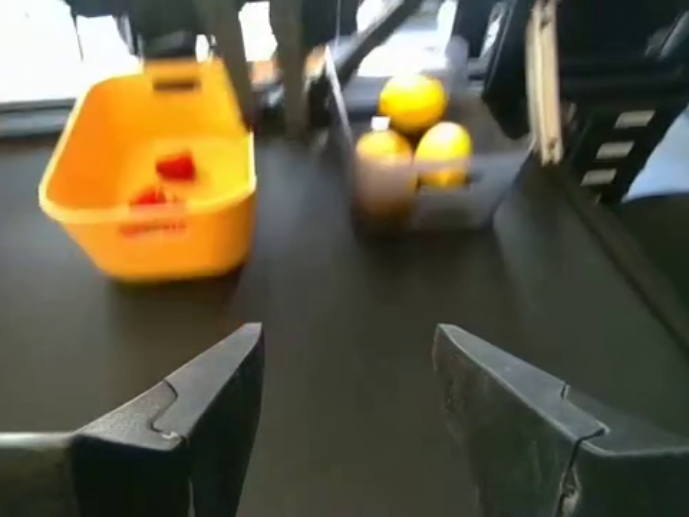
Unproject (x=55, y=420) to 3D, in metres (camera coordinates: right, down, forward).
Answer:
(-0.176, 0.098, 0.268)

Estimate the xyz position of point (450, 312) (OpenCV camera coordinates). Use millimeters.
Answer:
(75, 39, 340)

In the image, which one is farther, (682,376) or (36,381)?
(682,376)

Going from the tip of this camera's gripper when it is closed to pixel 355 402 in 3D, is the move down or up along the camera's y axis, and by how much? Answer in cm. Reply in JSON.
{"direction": "down", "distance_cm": 6.9}

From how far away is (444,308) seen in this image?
34.3 cm

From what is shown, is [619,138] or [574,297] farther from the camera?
[619,138]

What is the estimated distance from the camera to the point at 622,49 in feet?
1.978

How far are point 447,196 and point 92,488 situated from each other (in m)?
0.342

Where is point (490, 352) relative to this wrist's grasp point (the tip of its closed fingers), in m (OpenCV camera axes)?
(0.025, -0.002, -0.019)

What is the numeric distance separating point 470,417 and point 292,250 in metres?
0.293

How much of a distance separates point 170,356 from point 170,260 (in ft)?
0.221

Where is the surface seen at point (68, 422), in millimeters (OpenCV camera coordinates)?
(-167, 100, 267)

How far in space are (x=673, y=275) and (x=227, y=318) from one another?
0.469m

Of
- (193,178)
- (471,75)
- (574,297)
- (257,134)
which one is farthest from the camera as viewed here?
(471,75)

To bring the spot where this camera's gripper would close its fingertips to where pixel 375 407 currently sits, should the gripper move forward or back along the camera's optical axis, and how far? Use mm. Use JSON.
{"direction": "forward", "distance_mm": 178}

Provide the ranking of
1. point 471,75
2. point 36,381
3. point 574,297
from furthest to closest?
point 471,75 > point 574,297 > point 36,381

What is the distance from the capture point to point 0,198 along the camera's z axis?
0.394 meters

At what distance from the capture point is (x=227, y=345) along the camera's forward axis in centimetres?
9.0

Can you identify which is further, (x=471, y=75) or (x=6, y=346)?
(x=471, y=75)

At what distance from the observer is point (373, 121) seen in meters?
0.491

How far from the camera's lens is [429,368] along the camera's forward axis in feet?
1.010

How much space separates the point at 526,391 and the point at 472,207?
31.4cm

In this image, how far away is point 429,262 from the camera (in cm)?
37.2

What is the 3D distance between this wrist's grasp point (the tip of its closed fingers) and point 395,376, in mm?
203

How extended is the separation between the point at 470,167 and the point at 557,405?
0.954 feet

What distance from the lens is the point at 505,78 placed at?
1.669ft

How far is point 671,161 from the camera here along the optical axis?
1.845 meters
